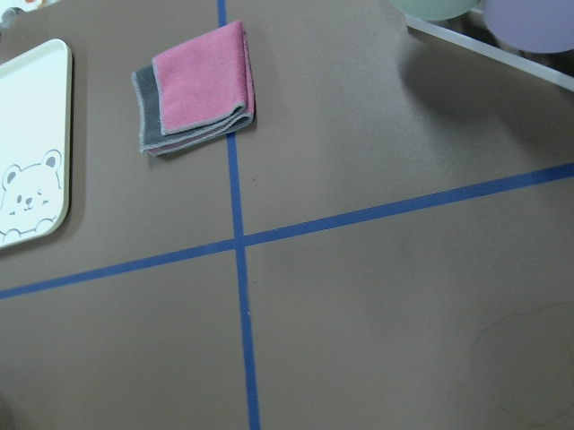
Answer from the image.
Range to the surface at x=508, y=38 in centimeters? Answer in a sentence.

Its depth is about 26.8cm.

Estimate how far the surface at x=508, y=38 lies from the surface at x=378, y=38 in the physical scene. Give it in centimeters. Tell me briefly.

Roughly 13.2cm in a straight line.

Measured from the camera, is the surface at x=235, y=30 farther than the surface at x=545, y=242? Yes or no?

Yes

